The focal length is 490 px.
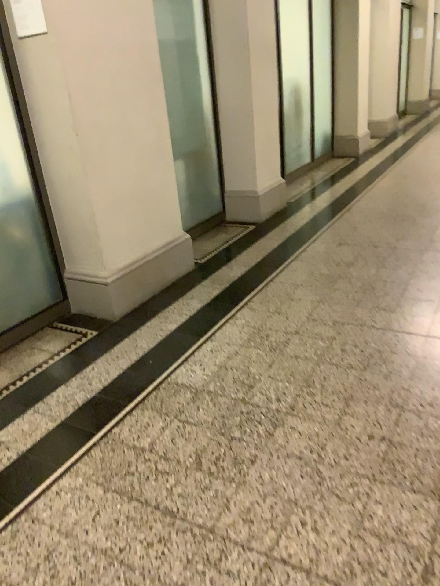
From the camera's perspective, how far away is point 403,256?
129 inches

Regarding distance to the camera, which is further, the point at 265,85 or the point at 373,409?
the point at 265,85

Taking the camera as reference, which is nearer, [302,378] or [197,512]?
[197,512]

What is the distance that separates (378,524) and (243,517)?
1.32 ft

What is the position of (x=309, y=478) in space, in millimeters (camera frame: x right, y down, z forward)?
(301, 639, 1623)

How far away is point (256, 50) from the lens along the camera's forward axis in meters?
4.17

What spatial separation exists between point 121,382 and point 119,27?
1932 millimetres

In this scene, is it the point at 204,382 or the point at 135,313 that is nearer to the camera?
the point at 204,382

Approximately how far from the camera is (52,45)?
94.1 inches

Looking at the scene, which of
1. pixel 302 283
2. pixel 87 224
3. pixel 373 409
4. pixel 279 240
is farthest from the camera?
pixel 279 240

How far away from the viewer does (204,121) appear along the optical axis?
4254mm

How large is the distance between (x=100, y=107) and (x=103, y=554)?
2165 mm

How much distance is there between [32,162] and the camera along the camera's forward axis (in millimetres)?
2811

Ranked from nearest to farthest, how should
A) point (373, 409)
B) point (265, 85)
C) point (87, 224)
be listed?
point (373, 409)
point (87, 224)
point (265, 85)

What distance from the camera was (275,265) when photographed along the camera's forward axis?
131 inches

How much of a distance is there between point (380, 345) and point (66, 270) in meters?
1.85

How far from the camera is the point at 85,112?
2559mm

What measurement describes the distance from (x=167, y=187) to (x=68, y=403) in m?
1.66

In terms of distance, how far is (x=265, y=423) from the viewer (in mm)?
1895

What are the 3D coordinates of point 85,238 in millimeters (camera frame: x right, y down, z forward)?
(-768, -278, 2789)

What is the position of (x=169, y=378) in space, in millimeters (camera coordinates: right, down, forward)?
(-226, 417, 2229)

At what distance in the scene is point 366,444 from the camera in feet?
5.71

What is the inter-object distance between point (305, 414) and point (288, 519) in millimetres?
499
